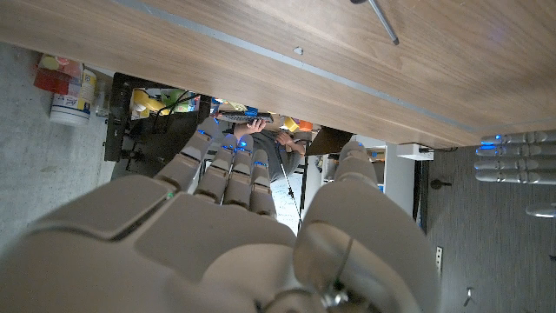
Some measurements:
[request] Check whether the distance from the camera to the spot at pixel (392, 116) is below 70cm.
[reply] yes
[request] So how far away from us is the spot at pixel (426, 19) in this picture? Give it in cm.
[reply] 20.8cm
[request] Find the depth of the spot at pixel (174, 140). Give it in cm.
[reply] 66.3cm
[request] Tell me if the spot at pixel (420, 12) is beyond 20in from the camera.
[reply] no
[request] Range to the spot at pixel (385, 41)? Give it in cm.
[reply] 25.0cm
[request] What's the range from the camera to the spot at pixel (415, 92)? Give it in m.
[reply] 0.338m
